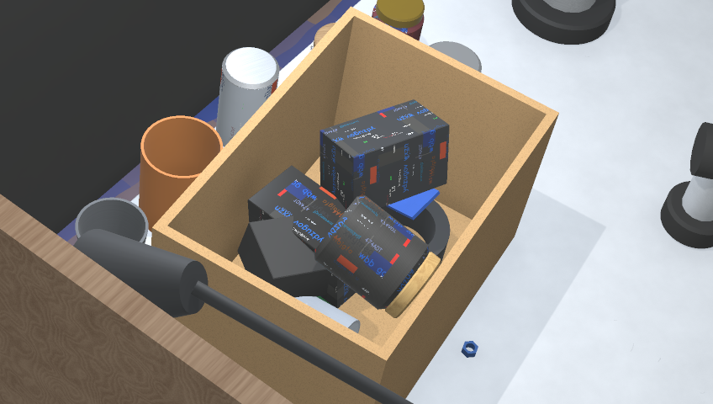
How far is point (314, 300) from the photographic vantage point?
1.539 m

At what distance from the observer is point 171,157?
5.605 ft

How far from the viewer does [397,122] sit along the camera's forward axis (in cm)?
155.6

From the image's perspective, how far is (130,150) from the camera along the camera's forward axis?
247.9cm

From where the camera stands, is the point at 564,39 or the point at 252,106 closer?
the point at 252,106

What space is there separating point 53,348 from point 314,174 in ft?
2.630

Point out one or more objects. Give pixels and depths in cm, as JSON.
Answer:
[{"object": "jar", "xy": [377, 257], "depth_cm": 143.5}, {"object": "can", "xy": [244, 88], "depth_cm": 169.1}]

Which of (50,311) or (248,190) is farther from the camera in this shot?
(248,190)

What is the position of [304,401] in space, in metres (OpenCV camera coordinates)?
(-0.052, 0.200, 1.490)

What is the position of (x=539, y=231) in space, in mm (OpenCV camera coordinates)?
(217, 35, 1771)

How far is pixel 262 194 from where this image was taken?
1559 millimetres

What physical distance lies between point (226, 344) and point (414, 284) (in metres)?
0.205

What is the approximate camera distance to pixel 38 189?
2.284 meters

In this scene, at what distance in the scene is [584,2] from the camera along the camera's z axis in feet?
6.421

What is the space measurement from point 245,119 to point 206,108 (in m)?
0.917

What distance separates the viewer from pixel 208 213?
152.2cm

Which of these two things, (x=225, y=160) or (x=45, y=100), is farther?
(x=45, y=100)

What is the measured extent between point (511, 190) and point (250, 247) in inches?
10.96
